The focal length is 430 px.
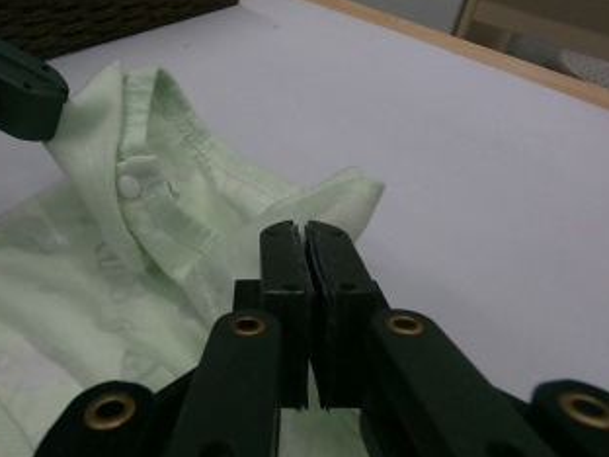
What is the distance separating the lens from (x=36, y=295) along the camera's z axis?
6.69 inches

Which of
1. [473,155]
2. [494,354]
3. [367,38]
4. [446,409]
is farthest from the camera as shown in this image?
[367,38]

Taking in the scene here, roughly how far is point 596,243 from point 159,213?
0.729 feet

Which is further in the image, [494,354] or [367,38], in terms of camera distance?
[367,38]

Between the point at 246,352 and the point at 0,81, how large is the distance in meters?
0.13

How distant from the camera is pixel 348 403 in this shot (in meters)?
0.08

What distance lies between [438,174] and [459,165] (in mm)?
20

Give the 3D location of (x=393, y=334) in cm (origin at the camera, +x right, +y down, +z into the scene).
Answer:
(1.4, 1.7, 6.9)

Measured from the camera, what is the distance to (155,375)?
150mm

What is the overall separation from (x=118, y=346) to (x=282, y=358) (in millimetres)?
117

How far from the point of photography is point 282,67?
0.34 m

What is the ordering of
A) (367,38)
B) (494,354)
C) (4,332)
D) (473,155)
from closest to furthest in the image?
1. (4,332)
2. (494,354)
3. (473,155)
4. (367,38)

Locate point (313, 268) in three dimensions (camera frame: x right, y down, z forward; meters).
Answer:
(0.002, 0.008, 0.087)

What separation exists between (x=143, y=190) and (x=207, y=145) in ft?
0.13

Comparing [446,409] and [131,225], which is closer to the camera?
[446,409]

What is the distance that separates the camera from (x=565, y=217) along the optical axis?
248 mm

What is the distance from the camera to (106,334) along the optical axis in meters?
0.16

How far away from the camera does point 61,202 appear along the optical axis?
204 millimetres

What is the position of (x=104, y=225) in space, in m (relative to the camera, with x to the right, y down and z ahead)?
(-0.079, -0.001, 0.160)

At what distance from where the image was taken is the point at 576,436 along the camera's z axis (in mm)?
54

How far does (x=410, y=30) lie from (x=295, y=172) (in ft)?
1.06

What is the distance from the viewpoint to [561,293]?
0.683ft

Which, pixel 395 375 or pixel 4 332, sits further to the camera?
pixel 4 332
